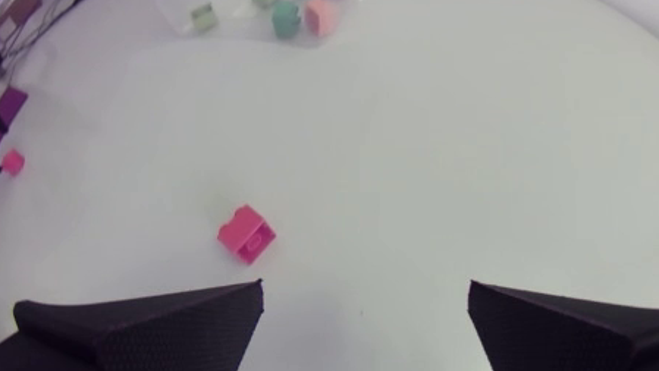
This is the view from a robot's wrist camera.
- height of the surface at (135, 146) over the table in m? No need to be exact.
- ~0.00 meters
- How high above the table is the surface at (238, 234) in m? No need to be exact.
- ~0.03 meters
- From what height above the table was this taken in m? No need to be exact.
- ~0.23 meters
